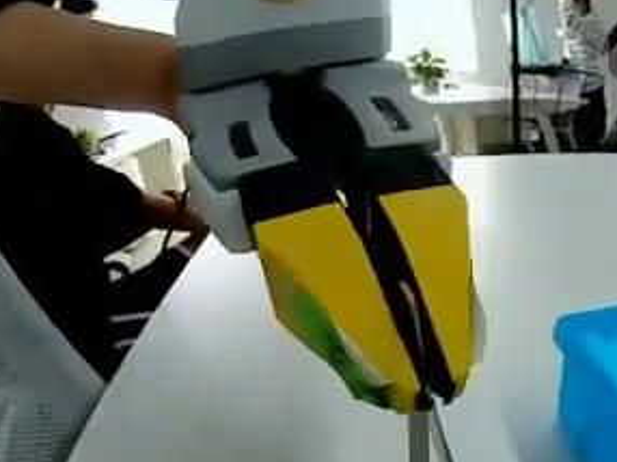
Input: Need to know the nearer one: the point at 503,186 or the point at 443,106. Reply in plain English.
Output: The nearer one is the point at 503,186.
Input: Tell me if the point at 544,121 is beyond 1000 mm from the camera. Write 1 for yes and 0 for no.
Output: 1
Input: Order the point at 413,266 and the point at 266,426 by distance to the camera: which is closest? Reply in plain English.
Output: The point at 413,266.
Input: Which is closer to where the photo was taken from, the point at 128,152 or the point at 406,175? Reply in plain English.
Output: Closer: the point at 406,175
